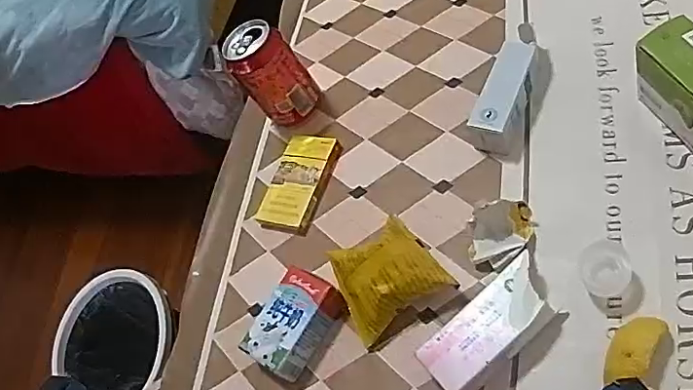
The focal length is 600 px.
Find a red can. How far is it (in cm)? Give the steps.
Position in the image: (273, 82)
Edge pixels: (235, 29), (304, 120)
Size in the image = sqrt((304 - 235)**2 + (120 - 29)**2) = 114 px
Real size ~ 11.8 cm
Distance = focal length * real size / size in the image = 600 * 11.8 / 114 = 62.1 cm
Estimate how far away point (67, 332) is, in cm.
88.9
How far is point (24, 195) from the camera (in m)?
1.632
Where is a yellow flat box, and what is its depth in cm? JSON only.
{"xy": [297, 182], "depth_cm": 58.3}
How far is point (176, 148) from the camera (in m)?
1.130
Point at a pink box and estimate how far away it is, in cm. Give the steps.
Position in the image: (490, 335)
Edge pixels: (434, 380), (533, 287)
Size in the image = sqrt((533 - 434)**2 + (380 - 287)**2) = 136 px
Real size ~ 9.6 cm
Distance = focal length * real size / size in the image = 600 * 9.6 / 136 = 42.4 cm
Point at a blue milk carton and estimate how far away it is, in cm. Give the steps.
Position in the image: (292, 331)
Edge pixels: (266, 372), (325, 280)
Size in the image = sqrt((325 - 266)**2 + (372 - 280)**2) = 109 px
Real size ~ 8.9 cm
Distance = focal length * real size / size in the image = 600 * 8.9 / 109 = 49.0 cm
